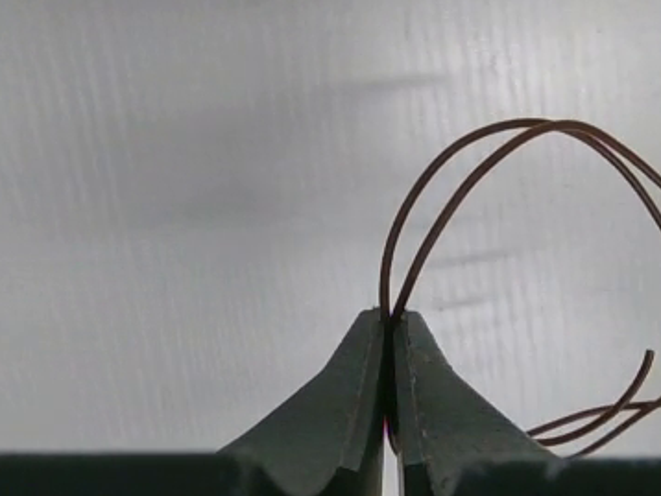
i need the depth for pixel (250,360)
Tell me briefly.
I'd estimate 0.240 m.
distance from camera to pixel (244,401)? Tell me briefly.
0.244 m.
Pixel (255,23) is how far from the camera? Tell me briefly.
Pixel (255,23) sits about 0.214 m away.
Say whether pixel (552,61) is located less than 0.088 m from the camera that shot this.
nope
